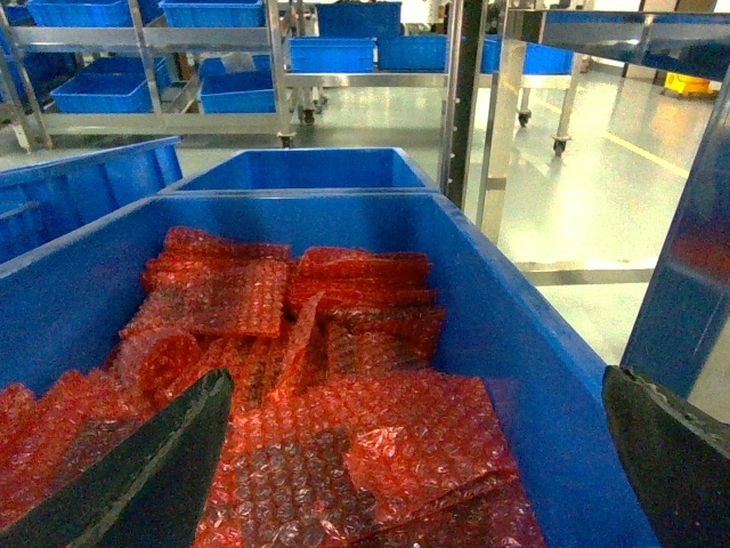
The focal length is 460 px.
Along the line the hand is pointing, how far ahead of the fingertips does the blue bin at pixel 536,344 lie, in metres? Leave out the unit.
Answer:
0.114
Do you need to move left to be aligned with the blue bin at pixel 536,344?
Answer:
Nope
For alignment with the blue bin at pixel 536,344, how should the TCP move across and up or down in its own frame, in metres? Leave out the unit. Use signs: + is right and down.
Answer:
(0.073, 0.075)
